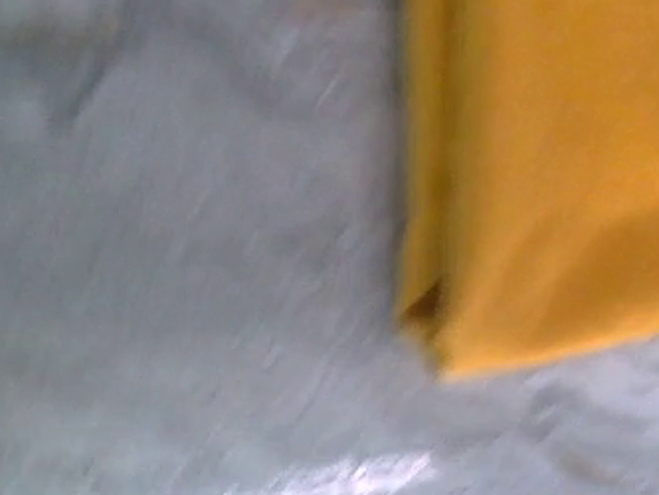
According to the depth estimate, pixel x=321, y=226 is 135 mm from the camera.
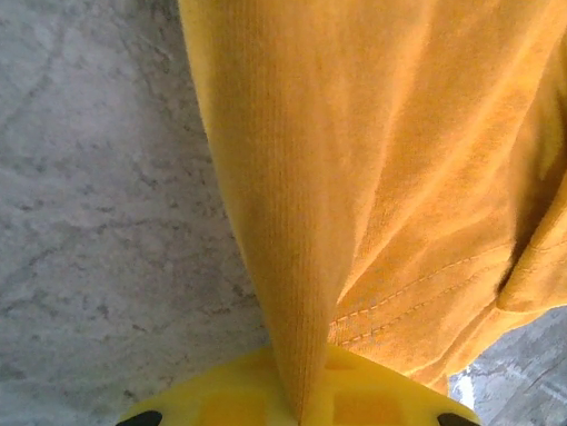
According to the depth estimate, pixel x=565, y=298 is 144 mm from the camera.
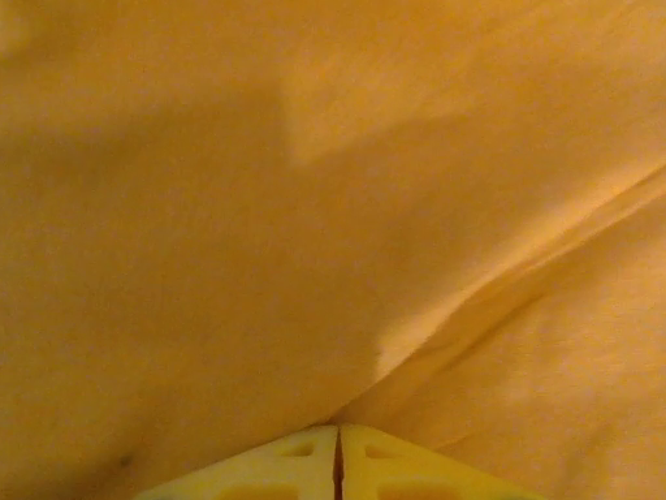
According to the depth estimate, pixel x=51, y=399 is 86 mm from the camera.
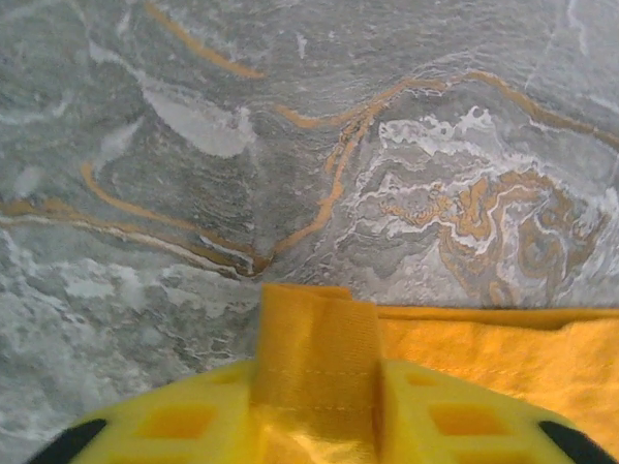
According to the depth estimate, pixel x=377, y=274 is 112 mm from the camera.
